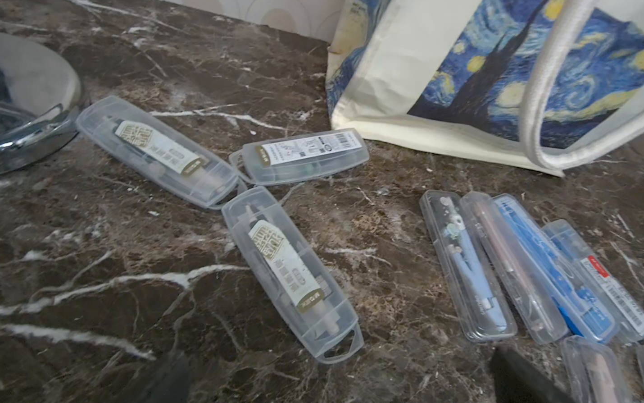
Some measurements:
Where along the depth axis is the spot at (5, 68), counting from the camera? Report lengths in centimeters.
25.1

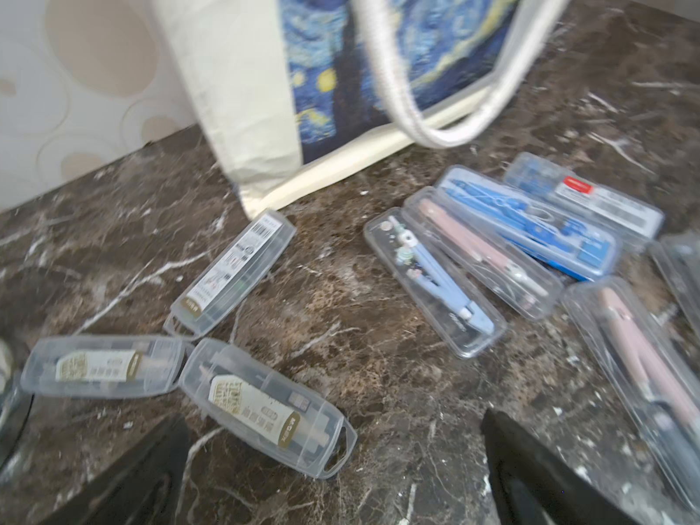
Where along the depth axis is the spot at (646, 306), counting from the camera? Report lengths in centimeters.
24.5

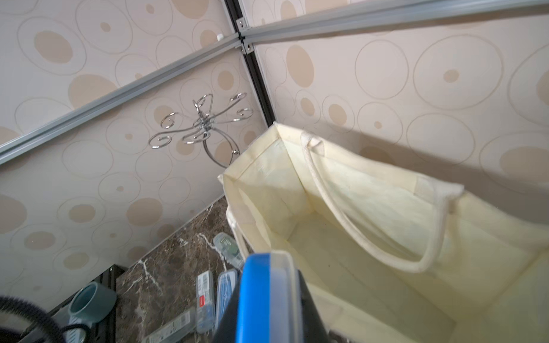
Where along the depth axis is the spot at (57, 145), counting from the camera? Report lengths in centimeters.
48.1

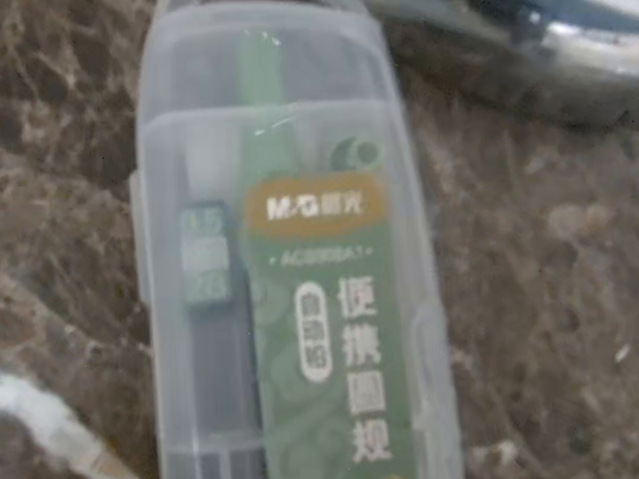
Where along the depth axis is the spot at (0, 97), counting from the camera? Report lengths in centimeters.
9.7

